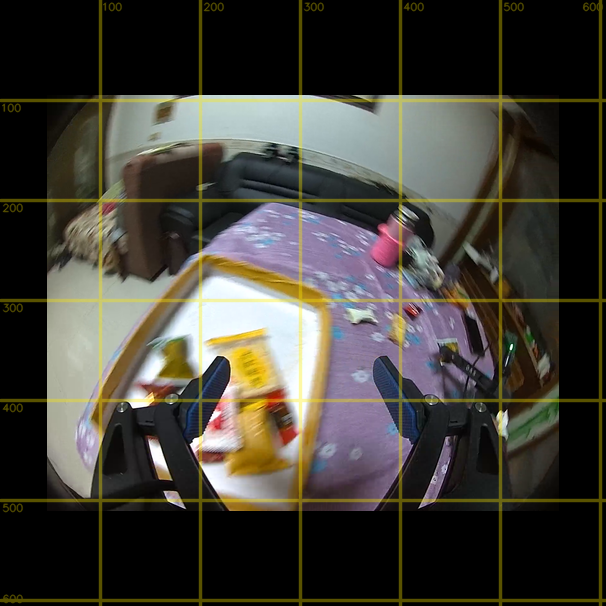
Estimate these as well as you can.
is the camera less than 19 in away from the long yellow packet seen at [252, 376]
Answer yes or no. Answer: Yes.
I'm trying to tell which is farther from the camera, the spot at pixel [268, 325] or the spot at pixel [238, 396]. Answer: The spot at pixel [268, 325] is further away.
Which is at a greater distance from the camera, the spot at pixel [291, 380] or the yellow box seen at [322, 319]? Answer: Probably the yellow box seen at [322, 319].
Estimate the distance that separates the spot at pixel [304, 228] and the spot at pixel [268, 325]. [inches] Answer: 15.2 in
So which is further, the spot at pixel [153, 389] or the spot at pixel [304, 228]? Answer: The spot at pixel [304, 228] is more distant.
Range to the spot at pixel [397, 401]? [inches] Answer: Around 3.0 in.
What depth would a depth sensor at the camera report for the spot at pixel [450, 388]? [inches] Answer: Somewhere near 11.5 in.
